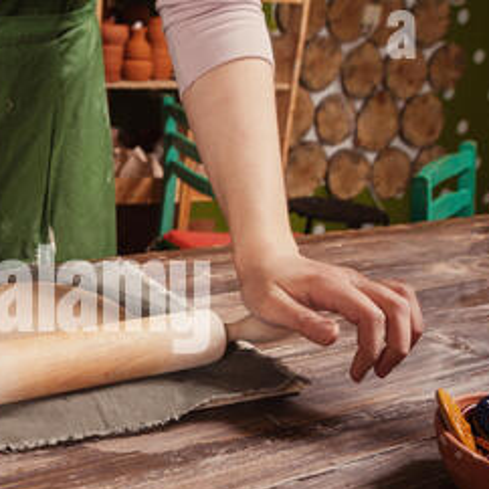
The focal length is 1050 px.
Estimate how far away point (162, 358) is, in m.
1.229
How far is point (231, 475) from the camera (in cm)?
108.8
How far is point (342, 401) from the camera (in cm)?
125.6
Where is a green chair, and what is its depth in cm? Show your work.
Pixel: (451, 199)
Opposite edges: (415, 221), (475, 144)
Size in the image = sqrt((475 - 415)**2 + (221 - 144)**2) = 98 px
Physical size ~ 23.0 cm
Depth = focal length * physical size / size in the image = 1050 * 23.0 / 98 = 246.4 cm
